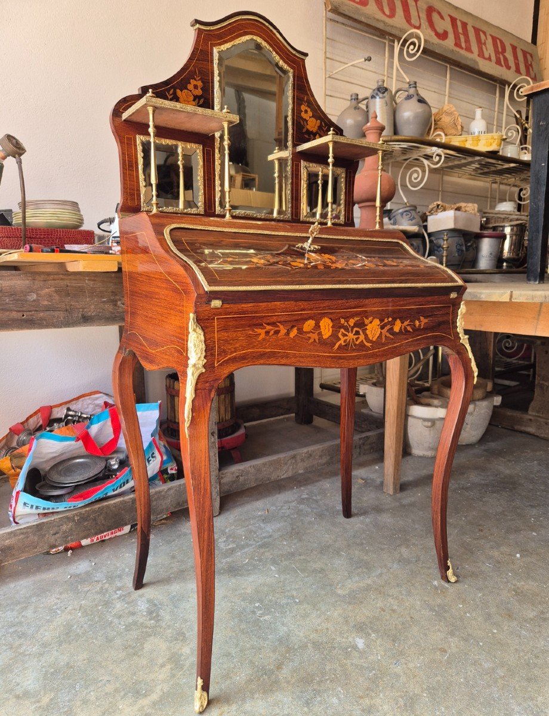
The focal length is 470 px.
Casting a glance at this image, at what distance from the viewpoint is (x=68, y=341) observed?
252cm

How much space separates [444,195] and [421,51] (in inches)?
48.1

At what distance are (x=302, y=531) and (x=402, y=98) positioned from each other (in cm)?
290

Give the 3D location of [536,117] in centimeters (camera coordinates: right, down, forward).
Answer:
(98, -90, 176)

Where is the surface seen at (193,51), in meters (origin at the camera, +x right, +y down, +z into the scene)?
(-0.27, -1.01, 1.56)

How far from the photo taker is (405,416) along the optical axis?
263cm

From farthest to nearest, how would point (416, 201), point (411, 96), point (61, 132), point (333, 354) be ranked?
point (416, 201), point (411, 96), point (61, 132), point (333, 354)

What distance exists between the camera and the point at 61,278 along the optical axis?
1.47 m

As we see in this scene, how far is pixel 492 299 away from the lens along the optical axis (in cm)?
147

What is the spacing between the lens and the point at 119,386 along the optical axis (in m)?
1.44

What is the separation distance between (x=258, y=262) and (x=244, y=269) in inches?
3.0

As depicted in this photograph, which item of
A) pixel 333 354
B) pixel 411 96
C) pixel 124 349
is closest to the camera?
pixel 333 354

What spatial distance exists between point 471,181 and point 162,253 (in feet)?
14.1

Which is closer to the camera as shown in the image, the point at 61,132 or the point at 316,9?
the point at 61,132

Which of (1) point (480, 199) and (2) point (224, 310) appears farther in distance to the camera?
(1) point (480, 199)

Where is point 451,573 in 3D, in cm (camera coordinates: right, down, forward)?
(58, 70, 154)

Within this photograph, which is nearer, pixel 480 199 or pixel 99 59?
pixel 99 59

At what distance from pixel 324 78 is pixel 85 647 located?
3478mm

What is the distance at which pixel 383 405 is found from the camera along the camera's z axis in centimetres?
289

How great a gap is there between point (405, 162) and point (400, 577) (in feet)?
9.29

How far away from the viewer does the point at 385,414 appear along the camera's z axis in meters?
2.29

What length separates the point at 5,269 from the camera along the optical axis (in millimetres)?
1464

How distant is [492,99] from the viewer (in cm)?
459
